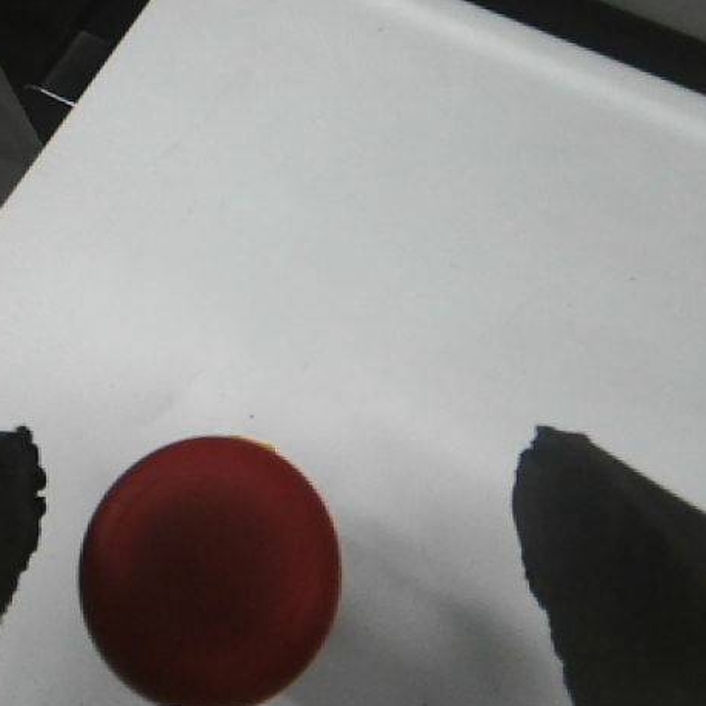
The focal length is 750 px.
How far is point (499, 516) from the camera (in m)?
0.185
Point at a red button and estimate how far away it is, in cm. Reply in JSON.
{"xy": [213, 571], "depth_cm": 10.9}
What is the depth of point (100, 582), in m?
0.109
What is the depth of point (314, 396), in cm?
19.5
